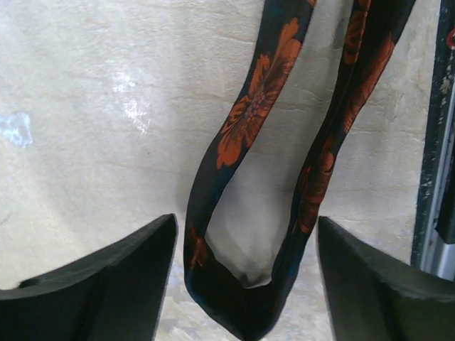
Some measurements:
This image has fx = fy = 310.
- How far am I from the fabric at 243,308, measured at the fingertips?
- 2.4in
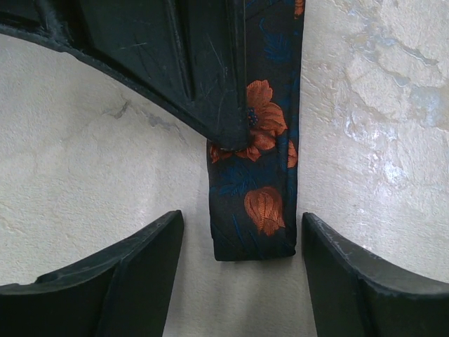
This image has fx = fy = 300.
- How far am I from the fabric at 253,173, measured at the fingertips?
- 0.9in
